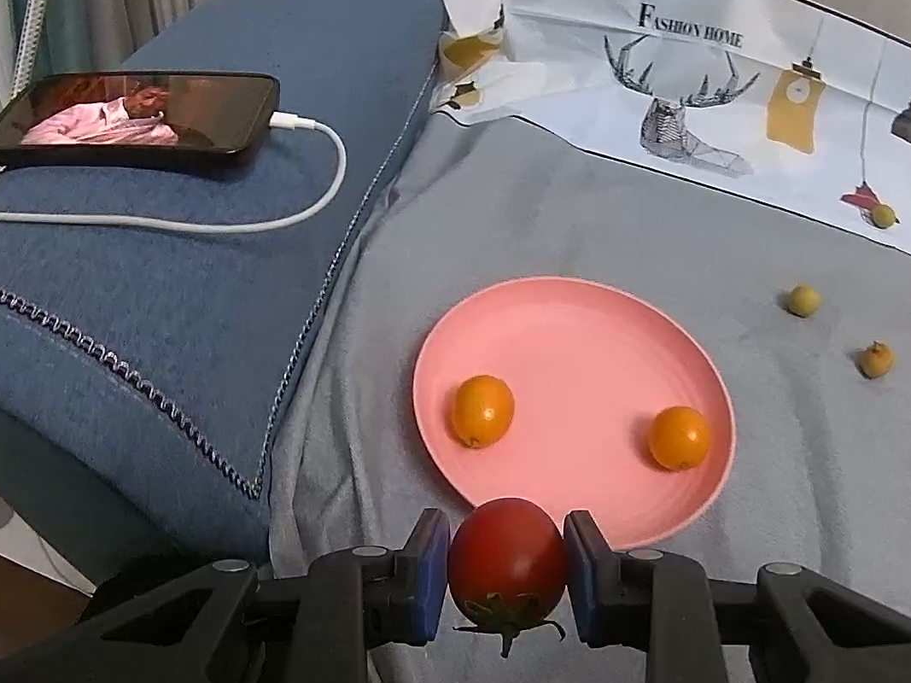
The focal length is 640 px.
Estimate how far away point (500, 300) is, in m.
0.426
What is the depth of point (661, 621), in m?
0.081
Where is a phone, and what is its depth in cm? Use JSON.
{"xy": [144, 118], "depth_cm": 26.2}
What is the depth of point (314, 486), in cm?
32.4
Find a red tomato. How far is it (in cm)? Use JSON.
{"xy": [505, 565], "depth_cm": 13.3}
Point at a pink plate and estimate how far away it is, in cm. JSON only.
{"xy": [591, 360], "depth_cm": 42.1}
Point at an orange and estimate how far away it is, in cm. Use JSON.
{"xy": [680, 438], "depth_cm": 36.7}
